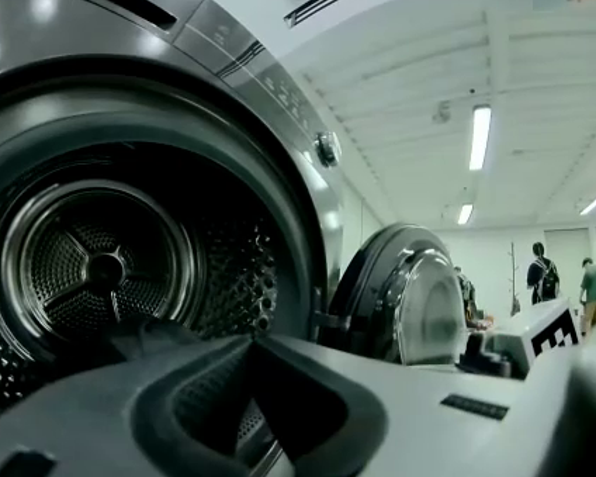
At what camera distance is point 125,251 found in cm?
44.8

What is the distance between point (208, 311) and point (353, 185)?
3.41 meters

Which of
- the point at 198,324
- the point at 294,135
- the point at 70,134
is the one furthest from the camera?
the point at 198,324

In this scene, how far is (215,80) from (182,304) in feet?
2.00

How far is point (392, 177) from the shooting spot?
12.401 feet

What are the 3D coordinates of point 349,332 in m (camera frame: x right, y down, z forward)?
(0.079, 0.138, 0.304)

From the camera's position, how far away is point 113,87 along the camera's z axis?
0.298ft

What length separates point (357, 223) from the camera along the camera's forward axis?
3738mm

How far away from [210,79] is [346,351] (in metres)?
0.37

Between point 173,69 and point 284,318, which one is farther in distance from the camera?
point 284,318

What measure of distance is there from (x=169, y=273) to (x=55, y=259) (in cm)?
32.0

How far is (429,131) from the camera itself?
8.258 ft

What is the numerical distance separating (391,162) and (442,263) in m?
3.39

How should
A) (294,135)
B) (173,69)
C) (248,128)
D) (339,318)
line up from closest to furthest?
(173,69)
(248,128)
(294,135)
(339,318)

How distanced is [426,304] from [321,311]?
0.21m

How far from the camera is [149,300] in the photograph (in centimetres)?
50.2

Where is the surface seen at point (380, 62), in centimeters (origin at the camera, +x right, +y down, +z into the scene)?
(87.9, -166.7, 170.4)

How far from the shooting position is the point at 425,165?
3.25m

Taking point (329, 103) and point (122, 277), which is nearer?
point (122, 277)

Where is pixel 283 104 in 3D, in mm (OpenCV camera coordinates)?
(-12, -165, 237)

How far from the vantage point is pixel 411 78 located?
71.43 inches

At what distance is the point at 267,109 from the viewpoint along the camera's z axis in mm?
208
